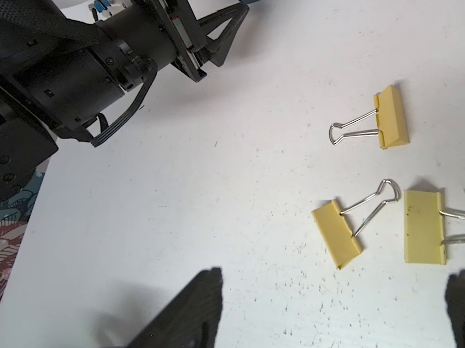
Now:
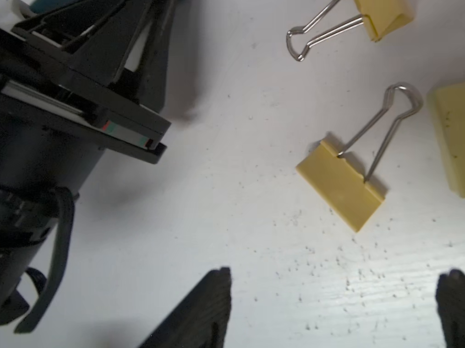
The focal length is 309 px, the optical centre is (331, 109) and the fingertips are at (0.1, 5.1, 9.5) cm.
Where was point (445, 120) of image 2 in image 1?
[407, 210]
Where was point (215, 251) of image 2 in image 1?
[239, 255]
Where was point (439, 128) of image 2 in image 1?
[404, 215]
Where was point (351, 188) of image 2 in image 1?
[342, 238]
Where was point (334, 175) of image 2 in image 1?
[334, 226]
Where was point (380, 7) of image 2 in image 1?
[391, 130]
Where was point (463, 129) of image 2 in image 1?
[418, 220]
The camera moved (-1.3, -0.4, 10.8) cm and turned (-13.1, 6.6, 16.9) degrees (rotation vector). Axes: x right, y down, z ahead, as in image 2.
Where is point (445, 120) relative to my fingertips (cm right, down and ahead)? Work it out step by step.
Match in image 1: (407, 210)
Lens distortion: small
Without the rotation = (407, 210) rotated by (13.1, -6.6, -16.9) degrees = (383, 116)
Shift in x = 383 - 445 = -62 px
Pixels from centre = 383 - 331 = 52 px
Depth = (focal length * move right - pixels from centre * move ahead) / shift = (309 * (-1.3) - 52 * 10.8) / (-62) = (-401.7 - 561.6) / (-62) = -963.3 / (-62) = 15.5 cm
Right of the camera = (x - centre x) * depth / focal length = (445 - 331) * 15.5 / 309 = 5.7 cm
Down from the camera = (y - centre y) * depth / focal length = (120 - 109) * 15.5 / 309 = 0.6 cm
From the fingertips = (right, down, depth) - fingertips = (5.7, 0.6, 15.5) - (0.1, 5.1, 9.5) = (5.6, -4.5, 6.0) cm
Between the fingers? no
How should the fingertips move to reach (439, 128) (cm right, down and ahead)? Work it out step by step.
Match in image 1: (404, 215)
Lens distortion: small
Without the rotation = (404, 215) rotated by (13.1, -6.6, -16.9) degrees = (381, 121)
Shift in x = 381 - 439 = -58 px
Pixels from centre = 381 - 331 = 50 px
Depth = (focal length * move right - pixels from centre * move ahead) / shift = (309 * (-1.3) - 50 * 10.8) / (-58) = (-401.7 - 540) / (-58) = -941.7 / (-58) = 16.2 cm
Right of the camera = (x - centre x) * depth / focal length = (439 - 331) * 16.2 / 309 = 5.7 cm
Down from the camera = (y - centre y) * depth / focal length = (128 - 109) * 16.2 / 309 = 1.0 cm
From the fingertips = (right, down, depth) - fingertips = (5.7, 1.0, 16.2) - (0.1, 5.1, 9.5) = (5.6, -4.1, 6.7) cm
Between the fingers? no
